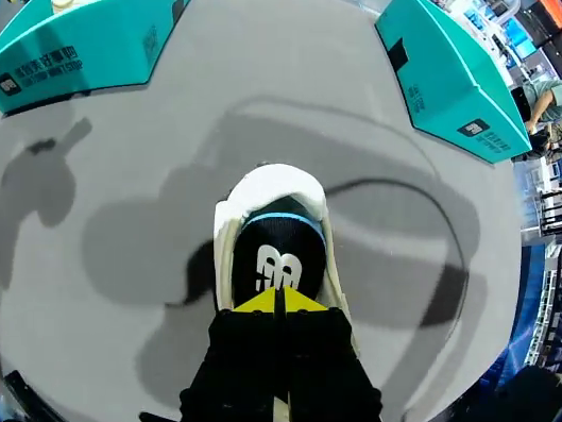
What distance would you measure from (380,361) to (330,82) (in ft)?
1.29

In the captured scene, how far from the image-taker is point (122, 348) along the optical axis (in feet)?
0.53

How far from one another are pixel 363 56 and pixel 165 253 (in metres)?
0.42

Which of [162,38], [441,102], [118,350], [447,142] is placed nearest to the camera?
[118,350]

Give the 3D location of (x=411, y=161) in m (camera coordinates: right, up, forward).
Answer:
(0.196, 0.074, 0.292)

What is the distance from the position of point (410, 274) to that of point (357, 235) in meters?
0.11

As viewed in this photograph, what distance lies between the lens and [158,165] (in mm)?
206

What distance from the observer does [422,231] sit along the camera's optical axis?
27.7 cm

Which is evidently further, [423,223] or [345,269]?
[423,223]

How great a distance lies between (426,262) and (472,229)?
0.17 m

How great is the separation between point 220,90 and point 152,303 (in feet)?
0.81

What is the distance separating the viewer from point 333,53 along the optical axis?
292 millimetres

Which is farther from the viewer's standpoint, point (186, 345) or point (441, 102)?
point (441, 102)

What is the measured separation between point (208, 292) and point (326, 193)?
0.16 meters

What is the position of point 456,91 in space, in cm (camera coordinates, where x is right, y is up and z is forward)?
(24.3, 16.3, 20.8)

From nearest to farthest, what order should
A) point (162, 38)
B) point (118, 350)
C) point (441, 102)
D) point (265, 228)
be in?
point (265, 228) → point (118, 350) → point (162, 38) → point (441, 102)

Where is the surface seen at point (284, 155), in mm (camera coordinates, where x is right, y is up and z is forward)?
(3, 60, 241)

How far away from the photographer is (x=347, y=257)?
0.24m

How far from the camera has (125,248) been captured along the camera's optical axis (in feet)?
0.61

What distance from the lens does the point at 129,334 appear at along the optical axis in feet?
0.55

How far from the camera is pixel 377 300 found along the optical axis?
0.24 meters

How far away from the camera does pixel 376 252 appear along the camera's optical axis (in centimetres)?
25.1

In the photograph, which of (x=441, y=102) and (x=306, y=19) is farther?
(x=306, y=19)
